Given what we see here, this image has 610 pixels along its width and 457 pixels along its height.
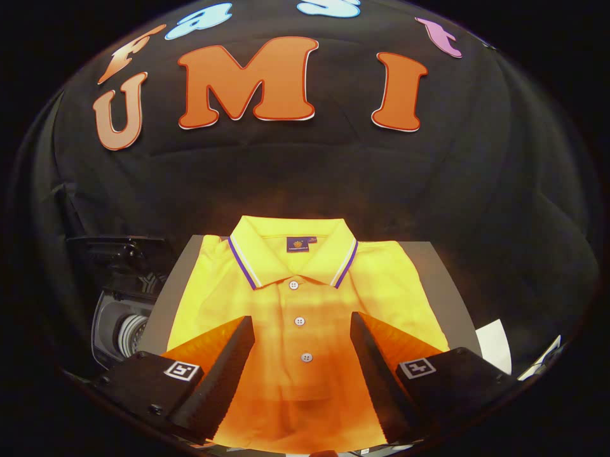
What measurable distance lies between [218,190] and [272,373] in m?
0.637

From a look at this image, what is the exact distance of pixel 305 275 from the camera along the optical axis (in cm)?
22.6

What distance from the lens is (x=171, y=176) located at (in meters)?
0.585

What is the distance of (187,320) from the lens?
0.535ft

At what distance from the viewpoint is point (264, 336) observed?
0.514ft

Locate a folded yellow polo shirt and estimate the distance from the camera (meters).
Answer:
(298,304), 0.194 meters

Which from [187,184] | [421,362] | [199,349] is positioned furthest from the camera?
[187,184]

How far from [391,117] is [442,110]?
210 mm

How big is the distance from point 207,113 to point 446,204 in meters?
0.904

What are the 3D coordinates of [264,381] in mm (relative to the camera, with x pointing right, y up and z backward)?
(-32, -137, -118)

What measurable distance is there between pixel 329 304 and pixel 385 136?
22.67 inches

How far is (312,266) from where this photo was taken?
0.242 meters

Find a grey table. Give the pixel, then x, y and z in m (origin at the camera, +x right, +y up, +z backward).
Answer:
[450,286], at (0.191, -0.084, -0.214)

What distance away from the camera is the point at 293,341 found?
0.509 ft

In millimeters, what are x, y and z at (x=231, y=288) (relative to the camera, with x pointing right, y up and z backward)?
(-78, -73, -204)

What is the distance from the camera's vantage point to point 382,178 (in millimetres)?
633

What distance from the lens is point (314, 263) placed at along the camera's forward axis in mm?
247

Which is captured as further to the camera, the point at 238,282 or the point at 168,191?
the point at 168,191
